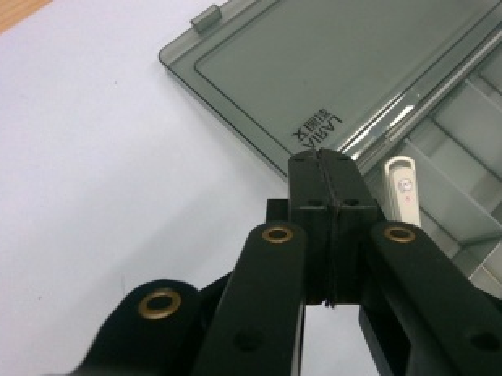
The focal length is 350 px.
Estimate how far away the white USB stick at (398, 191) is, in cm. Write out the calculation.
Actual span ≈ 1.5 cm
Opposite edges: (385, 193), (417, 190)
Apparent span = √((417 - 385)² + (193 - 190)²) = 32 px
Depth = focal length · actual span / apparent span = 350 · 1.5 / 32 = 16.4 cm
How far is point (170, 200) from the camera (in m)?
0.196
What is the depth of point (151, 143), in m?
0.204
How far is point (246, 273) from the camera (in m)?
0.065
